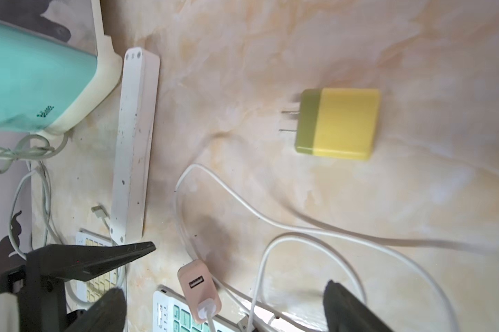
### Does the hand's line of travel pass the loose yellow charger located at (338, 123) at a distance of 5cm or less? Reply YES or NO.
NO.

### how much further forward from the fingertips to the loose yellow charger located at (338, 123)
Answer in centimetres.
8.2

